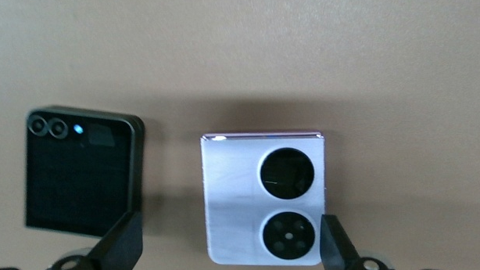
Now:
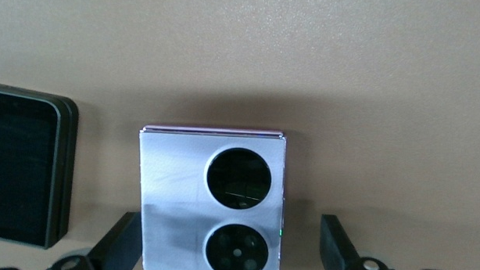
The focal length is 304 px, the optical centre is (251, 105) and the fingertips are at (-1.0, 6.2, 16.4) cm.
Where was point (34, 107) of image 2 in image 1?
[112, 126]
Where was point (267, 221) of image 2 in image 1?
[313, 207]
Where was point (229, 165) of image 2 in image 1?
[278, 162]
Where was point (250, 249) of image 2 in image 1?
[299, 232]
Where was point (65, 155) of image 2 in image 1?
[137, 164]
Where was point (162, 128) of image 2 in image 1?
[219, 135]
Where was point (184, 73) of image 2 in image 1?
[232, 88]
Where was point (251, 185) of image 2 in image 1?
[297, 178]
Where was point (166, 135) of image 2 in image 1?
[223, 141]
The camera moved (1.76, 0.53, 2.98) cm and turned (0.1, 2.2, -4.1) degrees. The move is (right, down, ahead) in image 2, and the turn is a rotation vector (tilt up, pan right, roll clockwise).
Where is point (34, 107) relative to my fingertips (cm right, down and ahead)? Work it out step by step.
Match in image 1: (112, 126)
Lens distortion: small
Corrected for the turn = (112, 126) rotated by (-0.1, -2.2, 4.1) degrees = (96, 116)
Parallax in x = 96 - 34 = 62 px
Pixels from centre = 96 - 251 = -155 px
Depth = (focal length × move right - pixels from centre × move ahead) / parallax = (304 × 1.76 - (-155) × 2.98) / 62 = (535.04 - (-461.9)) / 62 = 996.94 / 62 = 16.1 cm
Right of the camera = (x - centre x) × depth / focal length = (34 - 251) × 16.1 / 304 = -11.5 cm
Down from the camera = (y - centre y) × depth / focal length = (107 - 105) × 16.1 / 304 = 0.1 cm
From the fingertips = (right, down, depth) - fingertips = (-11.5, 0.1, 16.1) - (-1.0, 6.2, 16.4) = (-10.5, -6.1, -0.3) cm
Would closing now pinch that exact spot? no
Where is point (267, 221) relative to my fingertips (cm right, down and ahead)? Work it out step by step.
Match in image 1: (313, 207)
Lens distortion: small
Corrected for the turn = (313, 207) rotated by (-0.1, -2.2, 4.1) degrees = (294, 211)
Parallax in x = 294 - 267 = 27 px
Pixels from centre = 294 - 251 = 43 px
Depth = (focal length × move right - pixels from centre × move ahead) / parallax = (304 × 1.76 - 43 × 2.98) / 27 = (535.04 - 128.14) / 27 = 406.9 / 27 = 15.1 cm
Right of the camera = (x - centre x) × depth / focal length = (267 - 251) × 15.1 / 304 = 0.8 cm
Down from the camera = (y - centre y) × depth / focal length = (221 - 105) × 15.1 / 304 = 5.8 cm
From the fingertips = (right, down, depth) - fingertips = (0.8, 5.8, 15.1) - (-1.0, 6.2, 16.4) = (1.8, -0.4, -1.3) cm
Would closing now pinch that exact spot? yes
